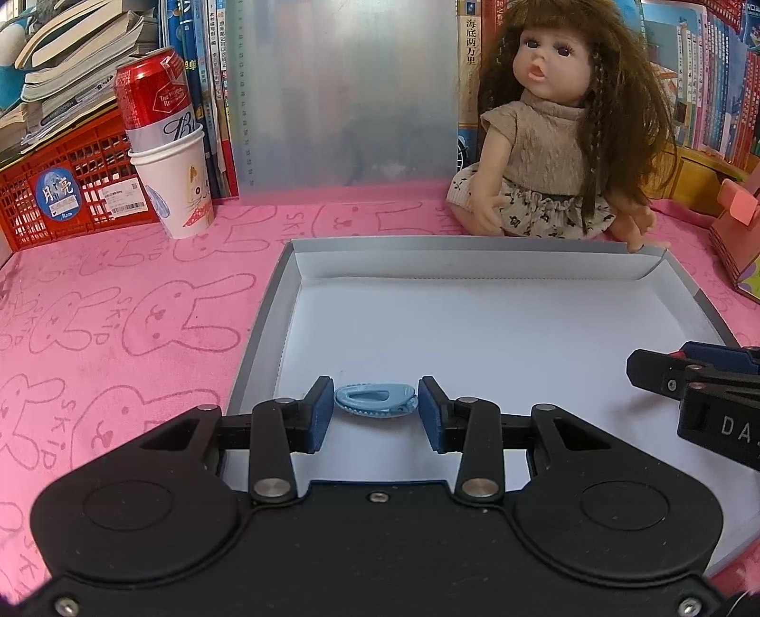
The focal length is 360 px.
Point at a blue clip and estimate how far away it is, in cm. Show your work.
Location: (375, 400)
Endpoints: (376, 383), (376, 418)
Size in the image = 418 - 383 = 35 px
Real size ~ 1.6 cm
Depth = focal length * real size / size in the image = 360 * 1.6 / 35 = 16.5 cm
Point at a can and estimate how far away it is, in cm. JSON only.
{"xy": [156, 95], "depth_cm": 21.0}
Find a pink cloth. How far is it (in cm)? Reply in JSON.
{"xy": [143, 294], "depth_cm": 24.5}
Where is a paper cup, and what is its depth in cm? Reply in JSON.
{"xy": [176, 190], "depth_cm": 27.4}
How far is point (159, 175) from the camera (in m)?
0.256
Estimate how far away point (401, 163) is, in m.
0.343
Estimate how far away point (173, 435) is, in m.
0.078
